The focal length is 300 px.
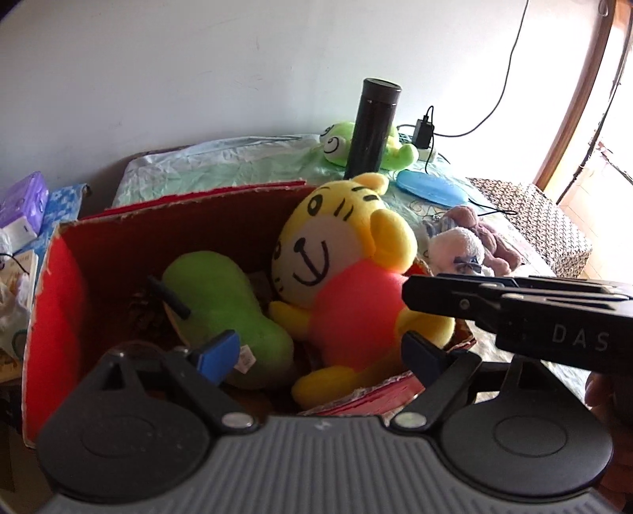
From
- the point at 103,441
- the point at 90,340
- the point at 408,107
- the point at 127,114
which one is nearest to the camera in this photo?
the point at 103,441

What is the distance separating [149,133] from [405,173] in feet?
1.851

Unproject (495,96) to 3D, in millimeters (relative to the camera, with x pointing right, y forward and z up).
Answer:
(585, 775, 577)

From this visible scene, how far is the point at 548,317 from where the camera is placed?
0.236ft

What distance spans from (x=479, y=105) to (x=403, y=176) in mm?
546

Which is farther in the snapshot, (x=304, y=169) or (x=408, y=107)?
(x=408, y=107)

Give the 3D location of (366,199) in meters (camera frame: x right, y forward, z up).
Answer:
(0.031, 0.221, 0.049)

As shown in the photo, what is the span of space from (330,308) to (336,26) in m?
0.623

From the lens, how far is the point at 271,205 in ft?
0.888

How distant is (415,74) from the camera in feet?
2.125

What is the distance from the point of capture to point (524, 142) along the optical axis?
3.283ft

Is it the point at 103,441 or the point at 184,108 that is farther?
the point at 184,108

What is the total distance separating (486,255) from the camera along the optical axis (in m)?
0.426

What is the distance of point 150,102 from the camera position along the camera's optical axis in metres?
0.470

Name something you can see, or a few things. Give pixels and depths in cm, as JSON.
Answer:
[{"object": "yellow tiger plush", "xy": [348, 273], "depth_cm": 21.4}, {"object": "green plush", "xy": [230, 312], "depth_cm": 19.4}]

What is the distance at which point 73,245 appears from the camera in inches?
7.71

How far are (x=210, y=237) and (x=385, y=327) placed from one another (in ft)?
0.585

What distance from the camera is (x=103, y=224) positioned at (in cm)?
20.1
